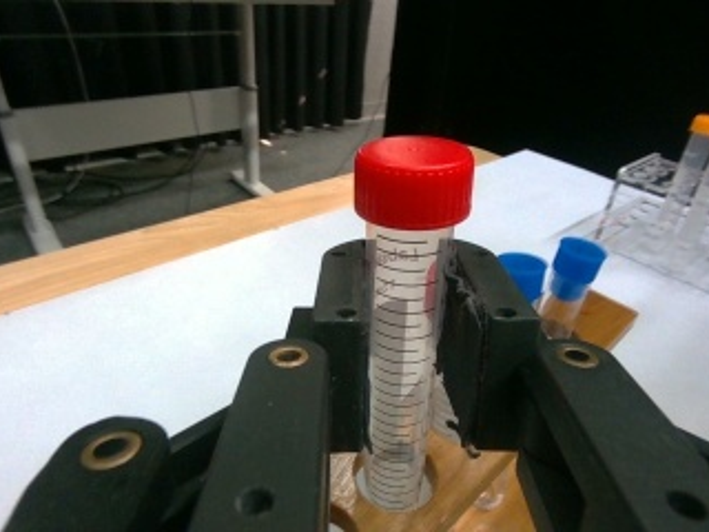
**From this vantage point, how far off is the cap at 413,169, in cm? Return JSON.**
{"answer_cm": 7.0}

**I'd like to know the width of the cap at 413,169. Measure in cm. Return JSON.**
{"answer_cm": 1.8}

